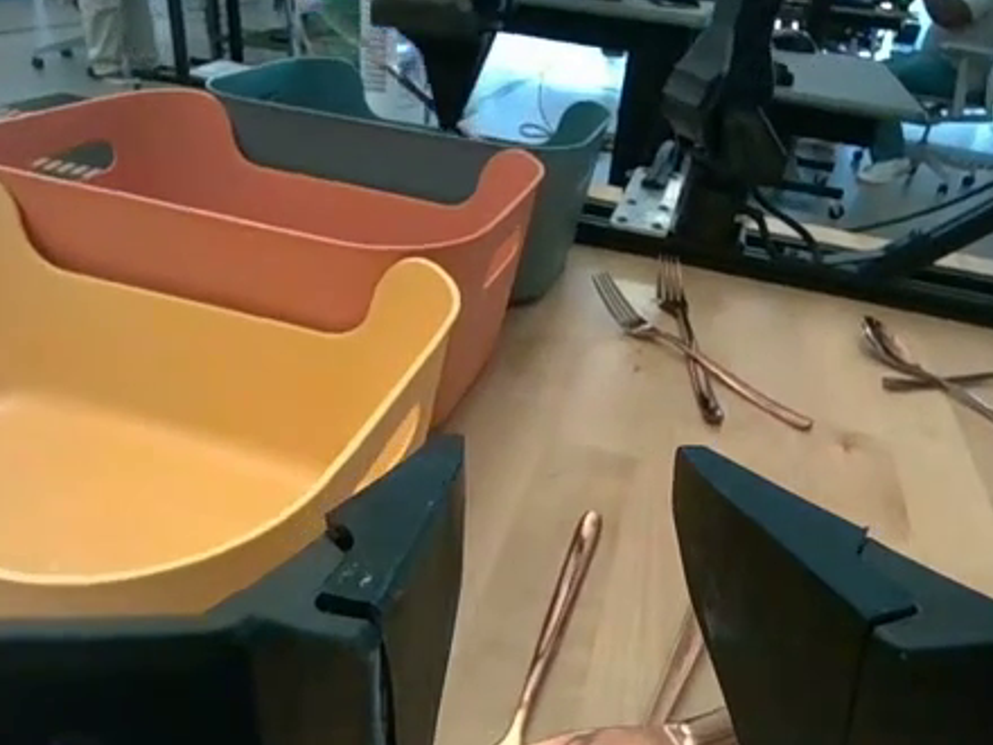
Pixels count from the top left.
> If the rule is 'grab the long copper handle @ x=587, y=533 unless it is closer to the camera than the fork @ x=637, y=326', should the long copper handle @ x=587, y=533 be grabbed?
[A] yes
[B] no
[B]
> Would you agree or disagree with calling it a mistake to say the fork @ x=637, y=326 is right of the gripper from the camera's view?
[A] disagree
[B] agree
[A]
